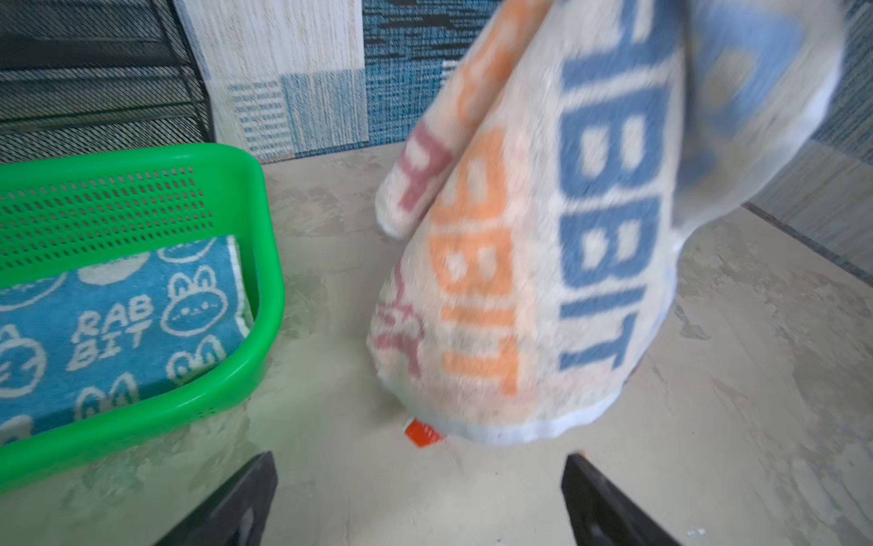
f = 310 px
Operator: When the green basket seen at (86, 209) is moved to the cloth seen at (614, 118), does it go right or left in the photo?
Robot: right
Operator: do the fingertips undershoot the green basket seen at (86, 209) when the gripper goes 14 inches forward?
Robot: nope
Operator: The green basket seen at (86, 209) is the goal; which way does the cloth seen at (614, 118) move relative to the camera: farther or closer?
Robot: farther
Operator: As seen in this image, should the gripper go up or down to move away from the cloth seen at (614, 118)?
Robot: down
